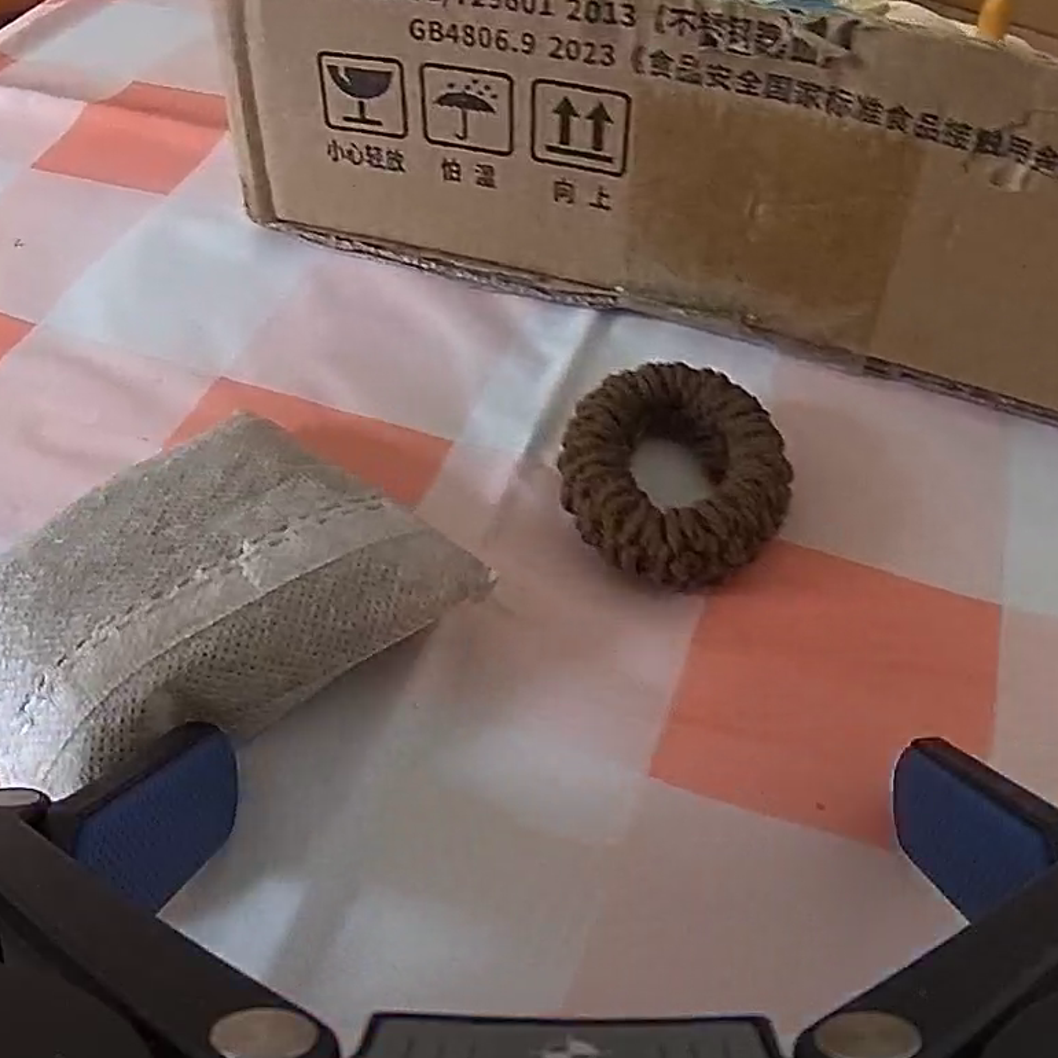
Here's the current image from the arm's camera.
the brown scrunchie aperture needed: 1.7 inches.
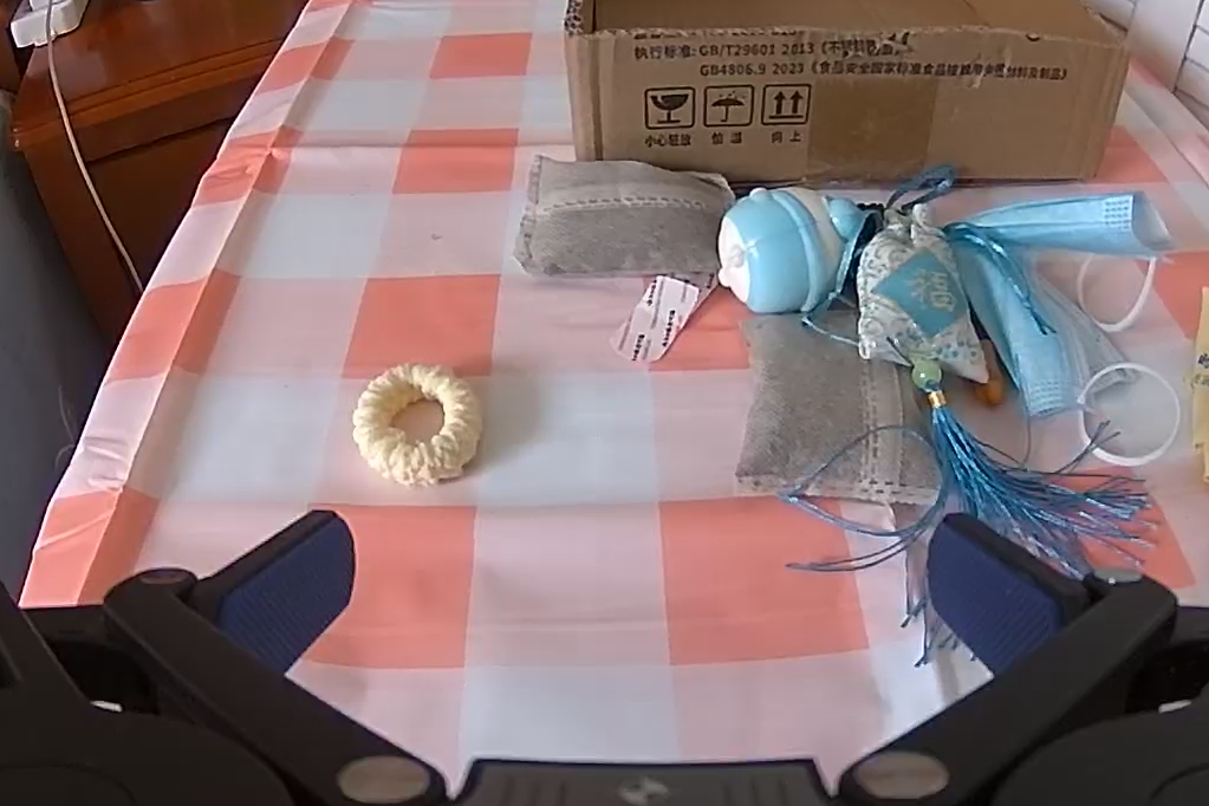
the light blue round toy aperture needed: 1.7 inches.
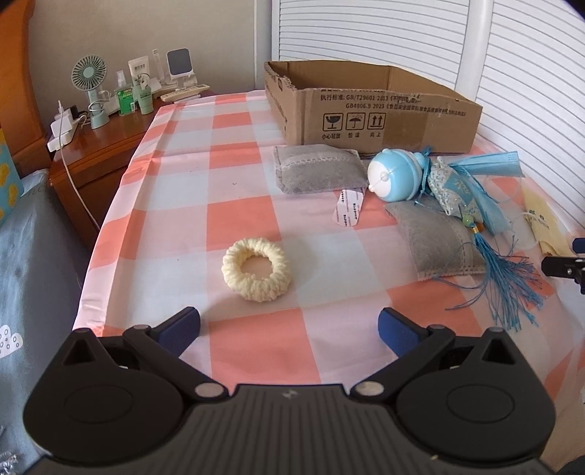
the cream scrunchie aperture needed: 1.6 inches.
